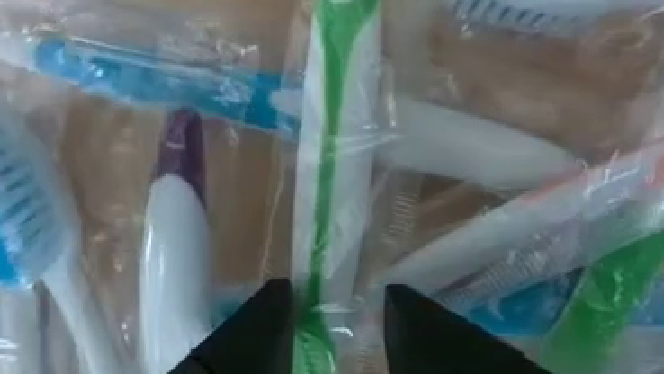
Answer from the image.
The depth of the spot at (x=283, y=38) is 11.0 centimeters.
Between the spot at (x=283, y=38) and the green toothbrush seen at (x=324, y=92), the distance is 2.2 centimeters.
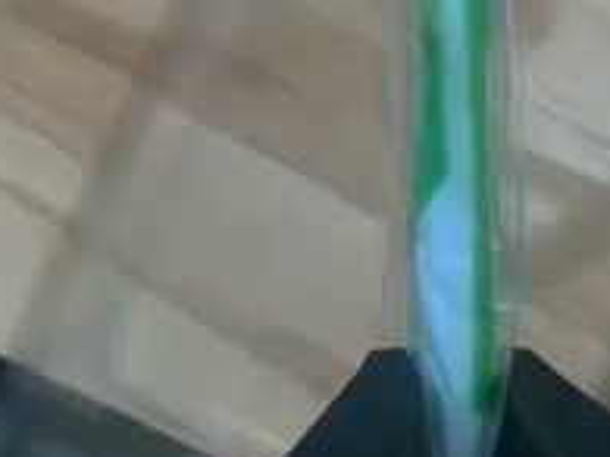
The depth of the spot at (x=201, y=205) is 29.9 centimeters.
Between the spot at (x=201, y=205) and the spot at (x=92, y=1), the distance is 6.4 centimeters.
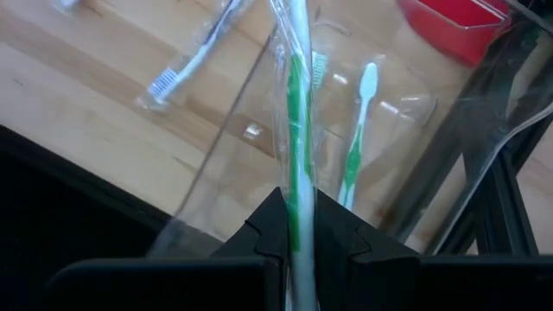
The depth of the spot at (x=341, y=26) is 24.9 centimeters.
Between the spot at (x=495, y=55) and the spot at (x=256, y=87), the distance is 21.0 centimeters.
